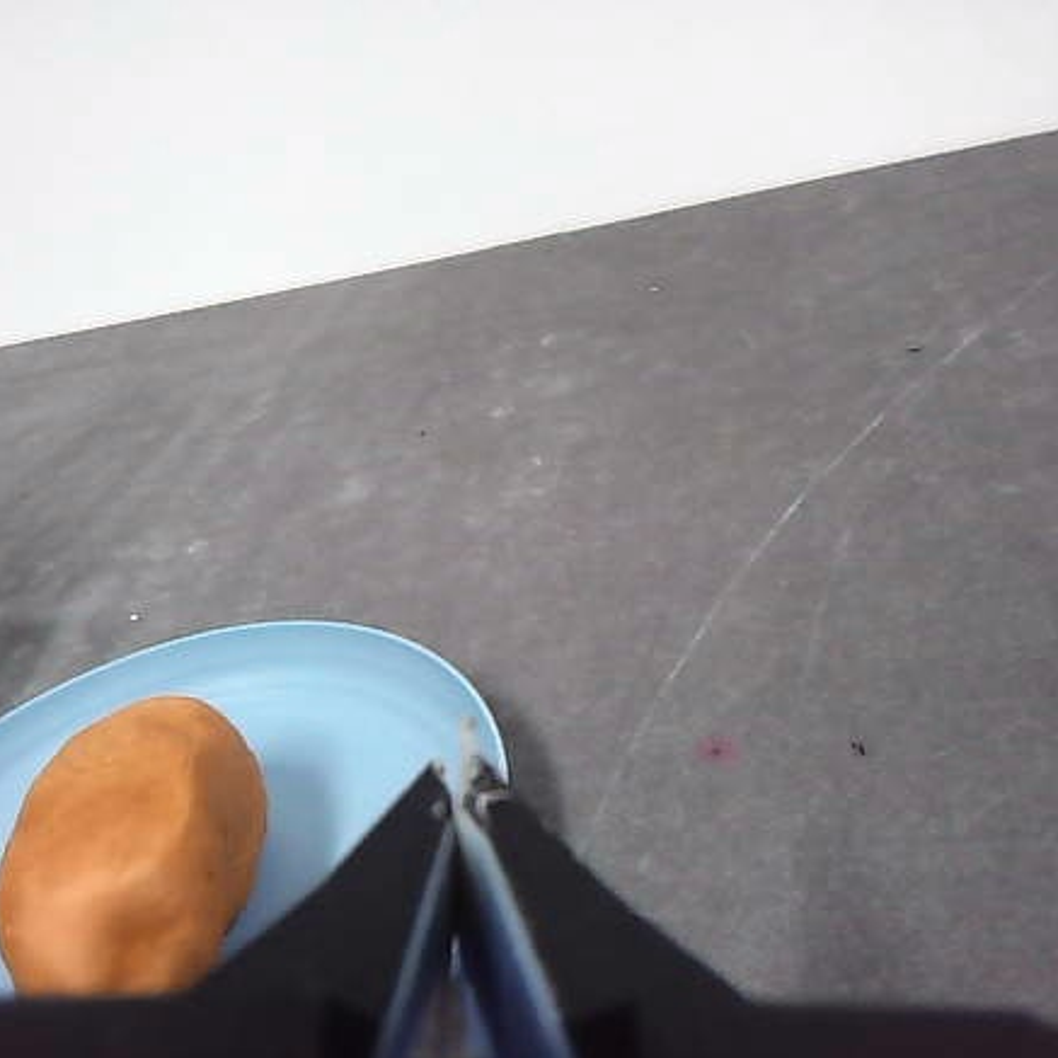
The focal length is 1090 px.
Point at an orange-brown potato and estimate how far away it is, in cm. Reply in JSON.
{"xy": [136, 841], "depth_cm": 24.9}
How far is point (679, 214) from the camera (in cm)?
71.9
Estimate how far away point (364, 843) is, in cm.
10.3
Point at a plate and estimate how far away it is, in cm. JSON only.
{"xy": [347, 708], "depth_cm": 35.1}
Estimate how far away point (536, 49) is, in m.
0.694
